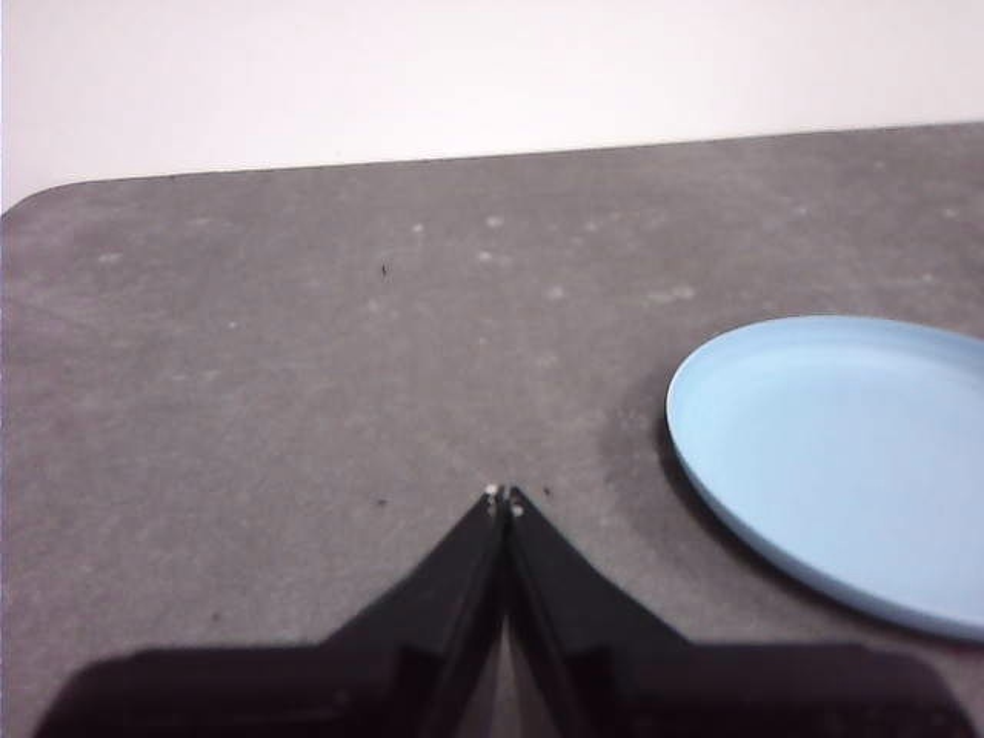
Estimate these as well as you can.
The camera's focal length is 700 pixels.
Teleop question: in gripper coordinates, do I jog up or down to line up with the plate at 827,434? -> down
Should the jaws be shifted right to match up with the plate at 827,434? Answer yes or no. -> yes
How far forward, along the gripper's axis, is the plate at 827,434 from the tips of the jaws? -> 7.3 inches
